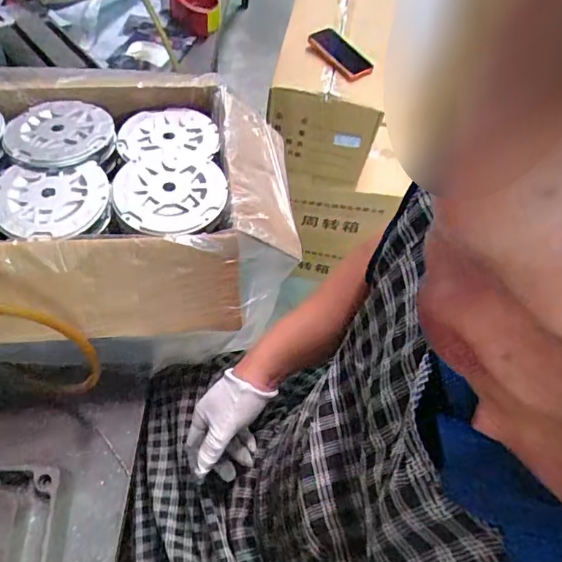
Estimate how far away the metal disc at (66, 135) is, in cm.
63.5
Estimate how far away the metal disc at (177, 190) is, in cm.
58.7
